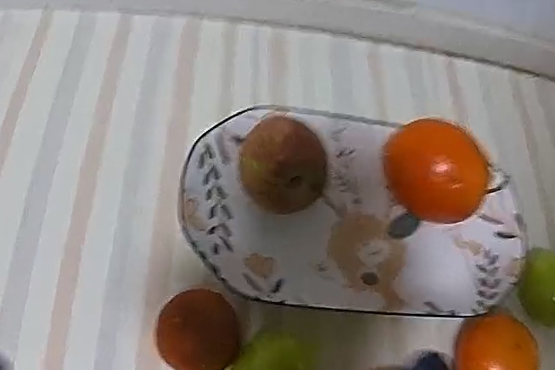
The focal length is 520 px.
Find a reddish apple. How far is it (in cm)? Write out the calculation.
Pixel: (282, 162)
Endpoints: (252, 128), (314, 202)
Apparent span = sqrt((314 - 252)**2 + (202 - 128)**2) = 97 px
Actual span ~ 6.4 cm
Depth = focal length * actual span / apparent span = 520 * 6.4 / 97 = 34.3 cm
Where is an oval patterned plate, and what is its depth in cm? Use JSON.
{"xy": [434, 280], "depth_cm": 35.4}
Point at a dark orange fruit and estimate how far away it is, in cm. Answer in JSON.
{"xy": [197, 333], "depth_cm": 29.9}
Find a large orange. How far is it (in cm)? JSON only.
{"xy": [435, 170], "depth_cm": 32.5}
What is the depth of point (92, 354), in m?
0.329
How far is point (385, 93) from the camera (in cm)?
43.9
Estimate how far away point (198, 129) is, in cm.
41.0
